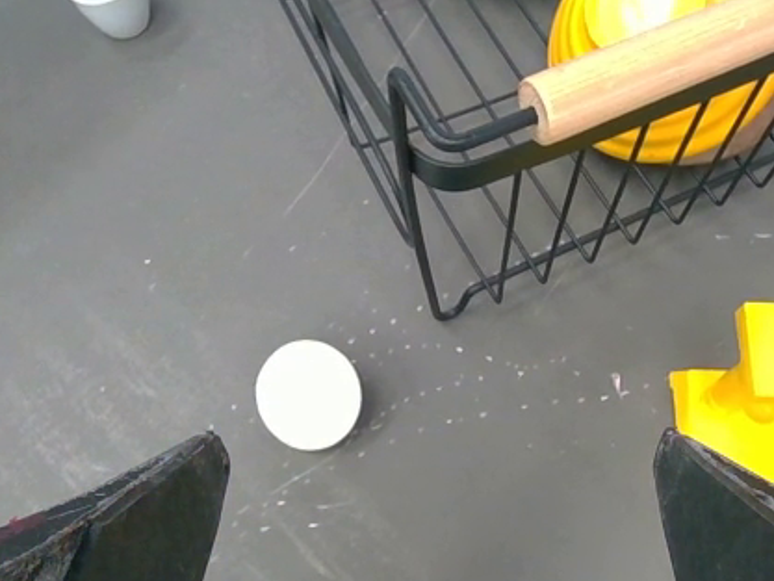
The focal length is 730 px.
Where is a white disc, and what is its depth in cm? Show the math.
Pixel: (307, 385)
Endpoints: (309, 340), (309, 450)
Span in pixels = 450 − 340 = 110 px
Physical span ≈ 5.2 cm
Depth = focal length × physical span ÷ span in pixels = 730 × 5.2 ÷ 110 = 34.5 cm
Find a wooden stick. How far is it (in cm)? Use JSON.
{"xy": [700, 47], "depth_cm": 19.4}
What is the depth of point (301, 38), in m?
0.440
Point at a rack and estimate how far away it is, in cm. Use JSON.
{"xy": [472, 136], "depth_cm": 19.0}
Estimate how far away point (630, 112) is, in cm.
21.8
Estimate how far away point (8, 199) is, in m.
0.403
